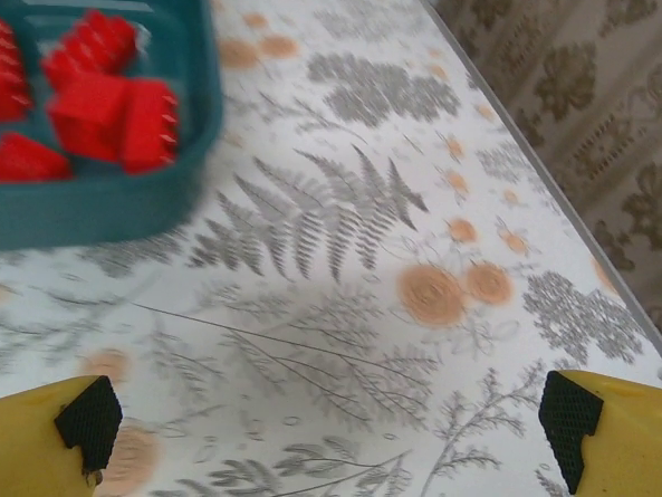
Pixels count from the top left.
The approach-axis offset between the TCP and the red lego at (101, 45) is 23.5 cm.
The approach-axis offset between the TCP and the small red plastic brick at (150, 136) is 16.5 cm.
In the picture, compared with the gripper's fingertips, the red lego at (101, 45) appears higher.
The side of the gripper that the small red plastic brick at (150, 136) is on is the left.
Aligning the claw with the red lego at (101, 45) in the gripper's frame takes 14.5 cm to the left and 6.1 cm up.
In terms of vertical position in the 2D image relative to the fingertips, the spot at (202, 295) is further up.
